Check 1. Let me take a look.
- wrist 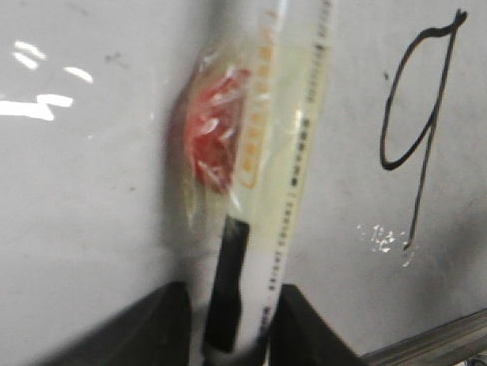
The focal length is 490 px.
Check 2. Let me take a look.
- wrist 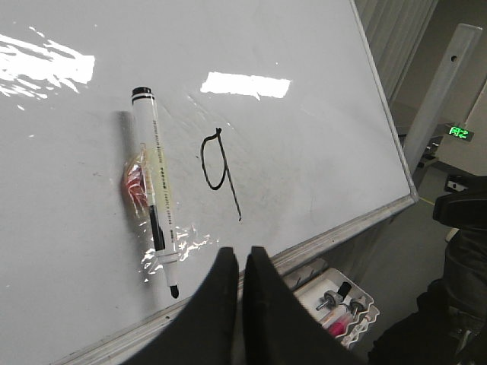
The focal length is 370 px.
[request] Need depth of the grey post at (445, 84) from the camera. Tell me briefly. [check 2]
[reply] Somewhere near 65.8 centimetres.
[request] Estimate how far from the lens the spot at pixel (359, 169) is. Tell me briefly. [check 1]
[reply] Looks like 16.1 centimetres.
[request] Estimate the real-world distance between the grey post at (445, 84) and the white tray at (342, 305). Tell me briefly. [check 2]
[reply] About 41.4 centimetres apart.
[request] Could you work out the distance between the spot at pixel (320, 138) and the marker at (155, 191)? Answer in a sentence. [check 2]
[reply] It's about 28.7 centimetres.
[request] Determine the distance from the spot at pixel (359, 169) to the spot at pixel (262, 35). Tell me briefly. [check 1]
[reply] Estimated: 7.3 centimetres.
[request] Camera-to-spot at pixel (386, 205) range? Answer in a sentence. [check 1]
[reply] I'd estimate 17.5 centimetres.
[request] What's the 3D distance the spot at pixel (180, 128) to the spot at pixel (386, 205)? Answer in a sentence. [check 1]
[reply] That's roughly 9.0 centimetres.
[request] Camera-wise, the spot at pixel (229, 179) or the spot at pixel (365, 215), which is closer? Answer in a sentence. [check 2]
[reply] The spot at pixel (229, 179) is closest.
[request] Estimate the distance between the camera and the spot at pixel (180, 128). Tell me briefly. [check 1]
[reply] Looks like 11.7 centimetres.
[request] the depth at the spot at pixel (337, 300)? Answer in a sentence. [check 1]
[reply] Its depth is about 17.3 centimetres.
